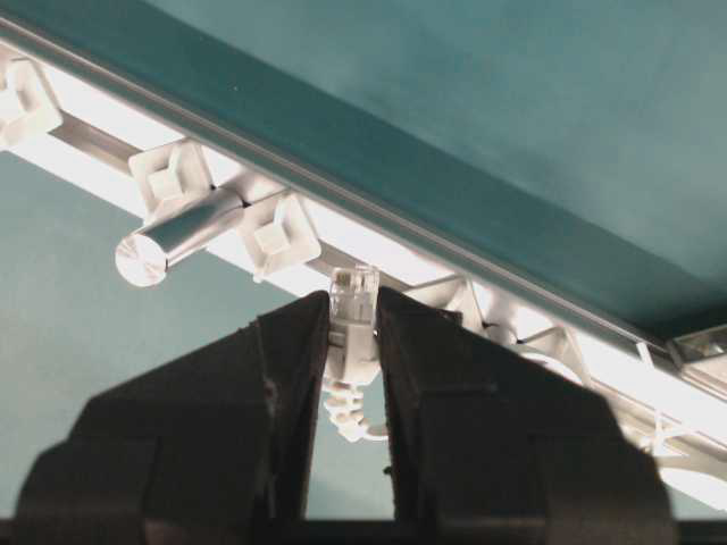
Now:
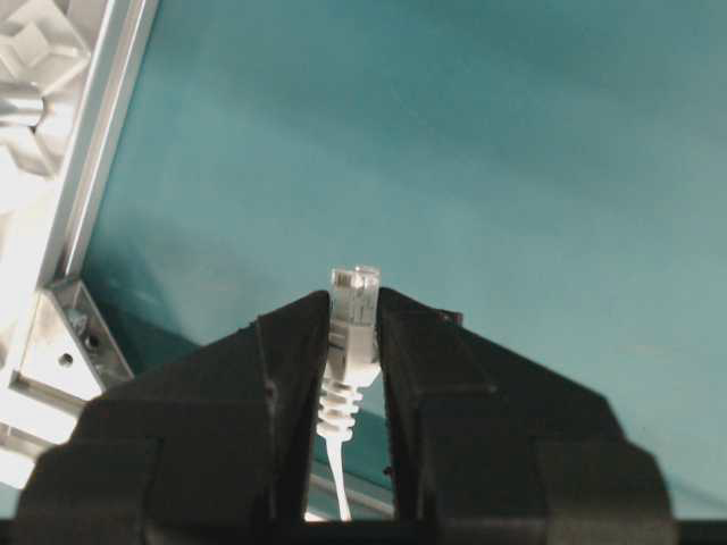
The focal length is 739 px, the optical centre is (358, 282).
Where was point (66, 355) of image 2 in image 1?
out of view
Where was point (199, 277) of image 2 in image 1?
out of view
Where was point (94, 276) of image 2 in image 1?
out of view
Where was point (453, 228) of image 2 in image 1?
out of view
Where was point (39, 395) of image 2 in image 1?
out of view
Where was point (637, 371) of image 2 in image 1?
out of view
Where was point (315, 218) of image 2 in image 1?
out of view
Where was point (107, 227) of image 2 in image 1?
out of view
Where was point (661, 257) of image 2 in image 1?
out of view
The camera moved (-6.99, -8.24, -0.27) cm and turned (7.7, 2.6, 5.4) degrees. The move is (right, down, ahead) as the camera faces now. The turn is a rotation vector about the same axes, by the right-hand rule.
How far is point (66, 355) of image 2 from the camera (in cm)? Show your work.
Same point in image 1: out of view, so can't triangulate
Estimated depth ~ 21.4 cm
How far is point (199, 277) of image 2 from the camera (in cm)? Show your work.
Same point in image 1: out of view, so can't triangulate
Estimated depth ~ 22.9 cm
